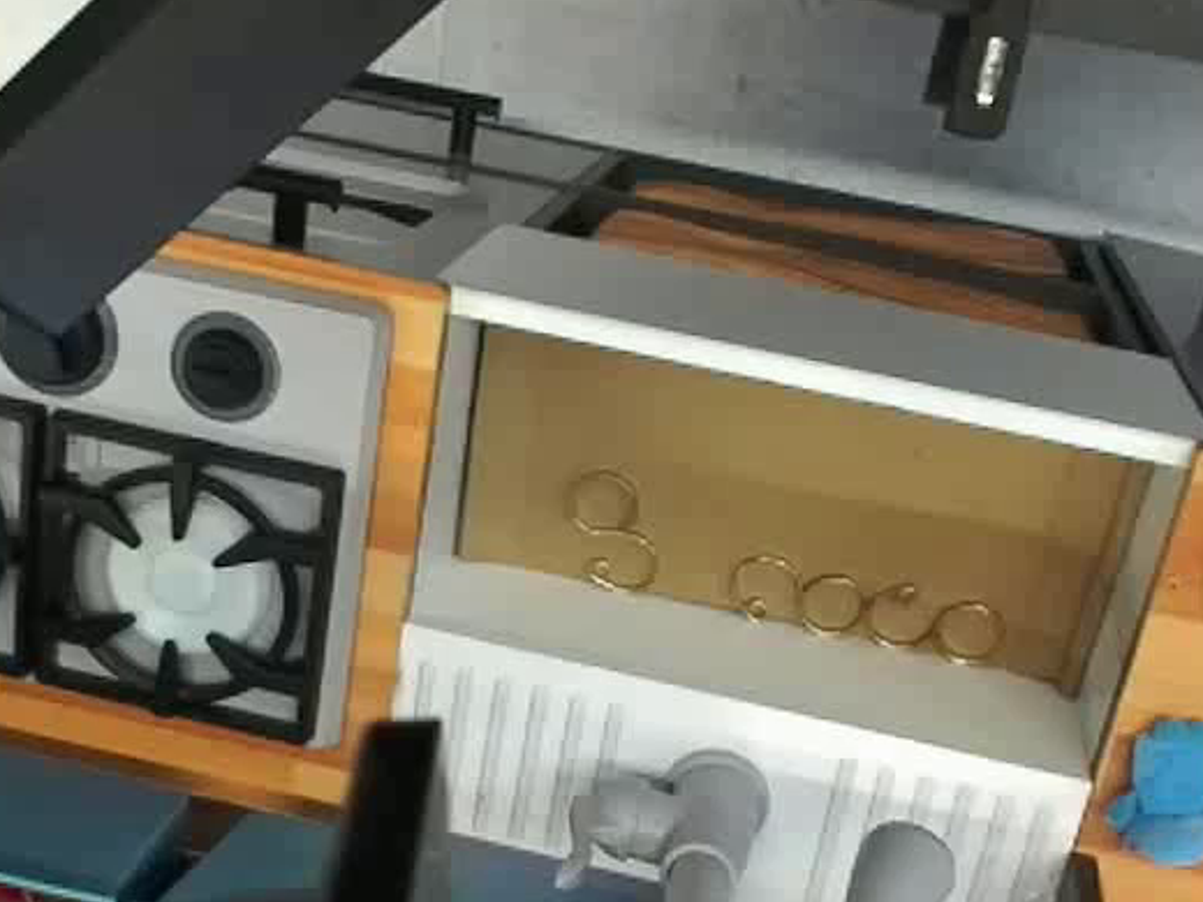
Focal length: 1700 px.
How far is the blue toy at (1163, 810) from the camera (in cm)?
78.0
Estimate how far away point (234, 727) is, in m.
0.82
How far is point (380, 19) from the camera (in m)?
0.30
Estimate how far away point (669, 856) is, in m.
0.76
